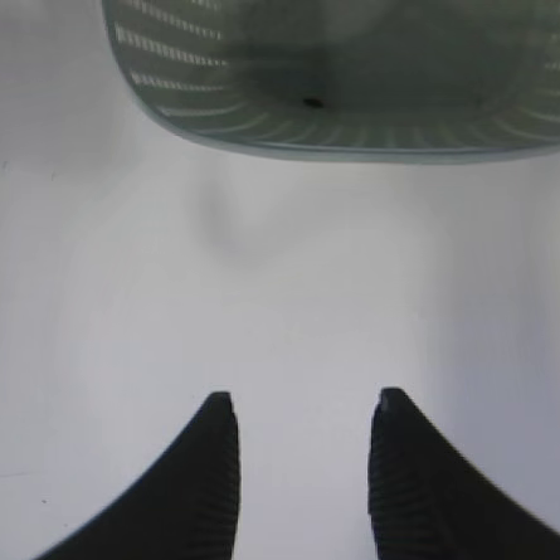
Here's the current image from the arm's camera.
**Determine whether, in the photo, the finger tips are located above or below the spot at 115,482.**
above

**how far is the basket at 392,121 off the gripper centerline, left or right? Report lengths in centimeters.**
right: 3.9

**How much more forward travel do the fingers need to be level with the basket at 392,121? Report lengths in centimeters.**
14.3

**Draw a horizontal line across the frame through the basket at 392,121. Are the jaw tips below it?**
yes

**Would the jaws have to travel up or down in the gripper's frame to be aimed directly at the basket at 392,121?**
up

